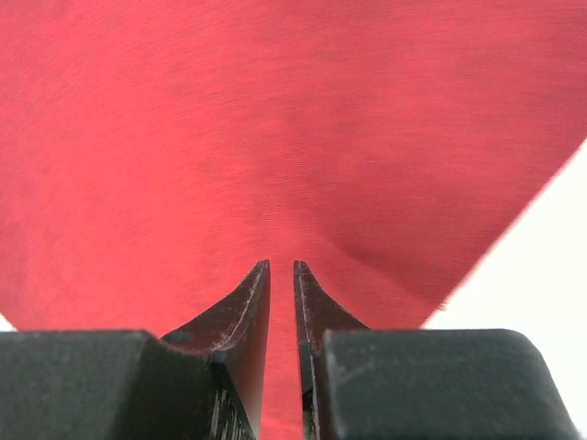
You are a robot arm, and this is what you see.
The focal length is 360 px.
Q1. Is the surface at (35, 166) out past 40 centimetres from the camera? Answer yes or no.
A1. No.

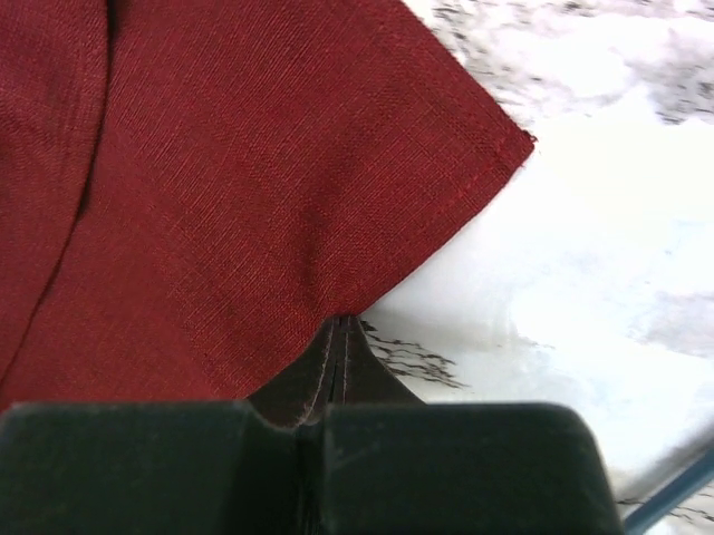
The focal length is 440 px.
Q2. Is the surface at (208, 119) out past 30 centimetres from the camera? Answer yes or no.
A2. No.

